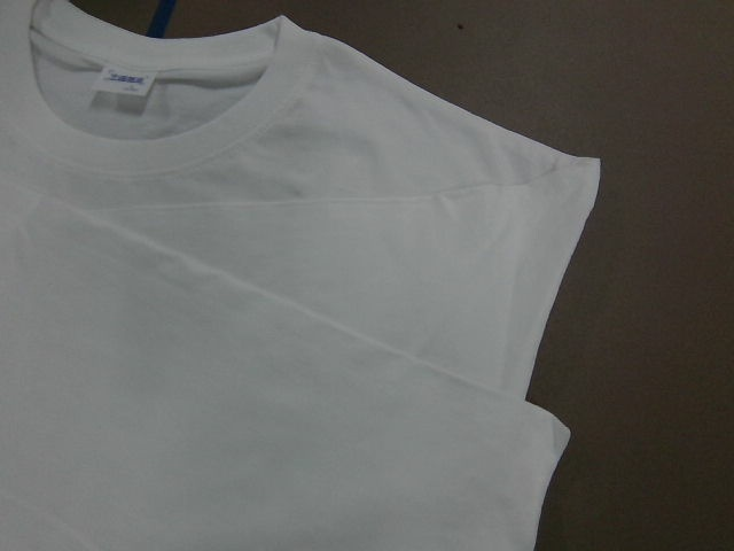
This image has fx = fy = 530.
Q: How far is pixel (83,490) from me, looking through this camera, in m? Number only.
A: 0.240
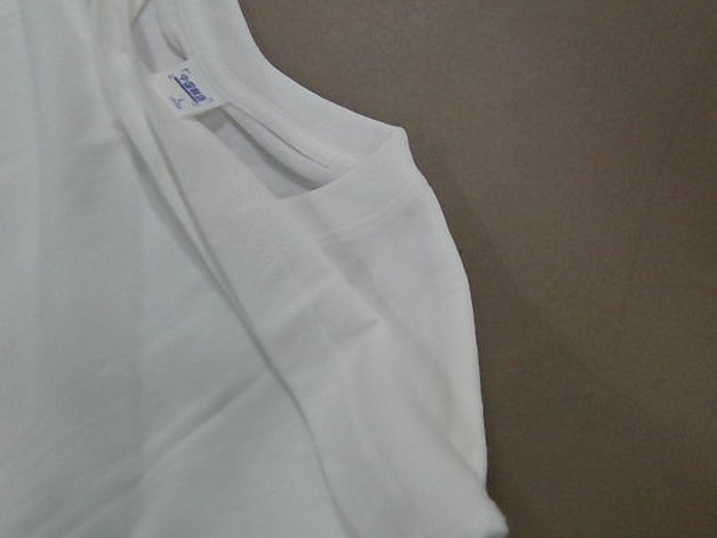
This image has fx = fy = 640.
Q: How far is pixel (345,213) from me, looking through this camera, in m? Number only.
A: 0.247
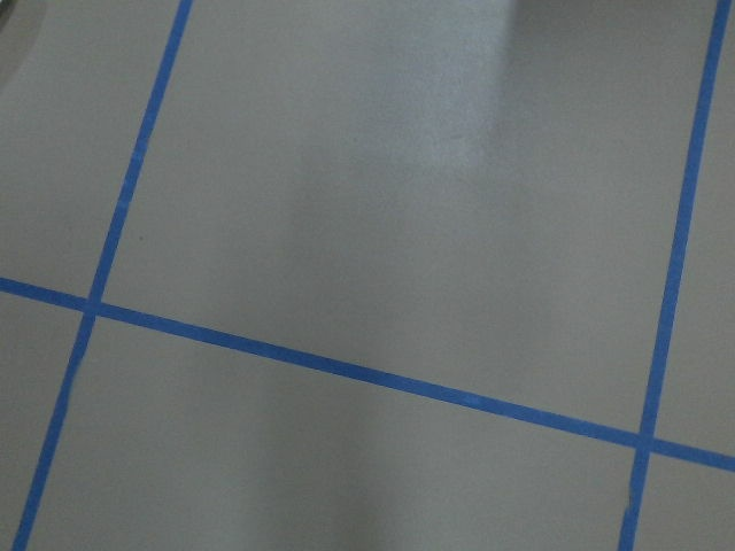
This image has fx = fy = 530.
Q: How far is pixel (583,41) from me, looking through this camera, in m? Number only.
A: 0.400
